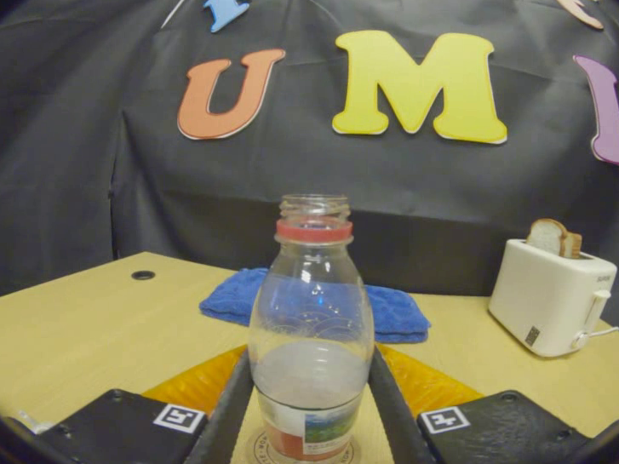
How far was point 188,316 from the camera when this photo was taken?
0.388 m

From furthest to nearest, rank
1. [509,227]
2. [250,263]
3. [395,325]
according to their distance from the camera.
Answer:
[250,263] → [509,227] → [395,325]

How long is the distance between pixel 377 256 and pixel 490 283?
0.259 metres

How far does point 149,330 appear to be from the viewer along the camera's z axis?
32.3 centimetres

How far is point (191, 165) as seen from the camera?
686 millimetres

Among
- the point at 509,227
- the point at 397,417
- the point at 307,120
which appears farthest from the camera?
the point at 307,120

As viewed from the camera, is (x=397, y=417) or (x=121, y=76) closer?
(x=397, y=417)

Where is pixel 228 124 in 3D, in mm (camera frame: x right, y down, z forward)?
(-212, -317, 644)

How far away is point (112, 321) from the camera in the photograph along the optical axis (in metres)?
0.329

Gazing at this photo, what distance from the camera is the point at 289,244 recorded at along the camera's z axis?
0.113 metres

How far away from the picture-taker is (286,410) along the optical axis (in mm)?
105

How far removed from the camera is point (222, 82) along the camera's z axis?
658 mm

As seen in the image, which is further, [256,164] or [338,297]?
[256,164]

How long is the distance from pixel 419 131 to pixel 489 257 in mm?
315

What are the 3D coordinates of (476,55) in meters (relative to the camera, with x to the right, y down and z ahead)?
(0.354, -0.426, 0.380)

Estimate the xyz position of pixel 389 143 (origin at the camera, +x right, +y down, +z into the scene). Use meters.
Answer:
(0.157, -0.197, 0.498)

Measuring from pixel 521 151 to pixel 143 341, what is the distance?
724 millimetres

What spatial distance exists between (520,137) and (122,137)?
120.9 centimetres

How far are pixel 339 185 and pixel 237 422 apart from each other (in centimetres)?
50.9

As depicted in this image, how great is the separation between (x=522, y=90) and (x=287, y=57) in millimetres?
573

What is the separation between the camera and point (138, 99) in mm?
798

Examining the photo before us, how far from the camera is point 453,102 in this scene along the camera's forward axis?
0.429 meters

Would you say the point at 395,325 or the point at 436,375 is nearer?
the point at 436,375
